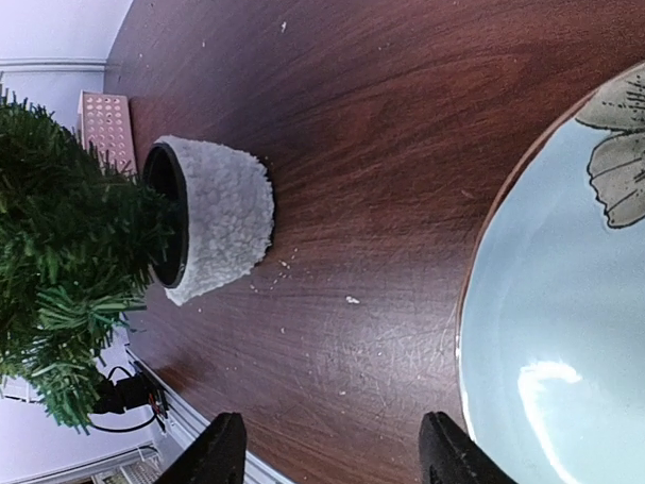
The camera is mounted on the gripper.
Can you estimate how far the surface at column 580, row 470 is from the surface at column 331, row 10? Approx. 260 millimeters.
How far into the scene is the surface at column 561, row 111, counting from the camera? Approx. 106 millimeters.
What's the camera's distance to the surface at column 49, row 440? Approx. 615 millimeters.
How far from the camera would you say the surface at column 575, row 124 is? Approx. 86 millimeters.
